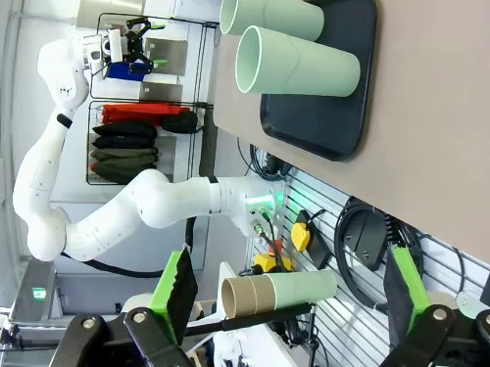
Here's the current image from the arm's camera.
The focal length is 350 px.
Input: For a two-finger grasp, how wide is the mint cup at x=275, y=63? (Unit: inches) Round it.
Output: 3 inches wide.
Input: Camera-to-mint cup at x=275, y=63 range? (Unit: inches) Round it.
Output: I'd say 16 inches.
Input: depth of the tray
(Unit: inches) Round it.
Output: I'd say 22 inches.
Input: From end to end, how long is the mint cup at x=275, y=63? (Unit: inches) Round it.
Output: I make the mint cup at x=275, y=63 about 7 inches.
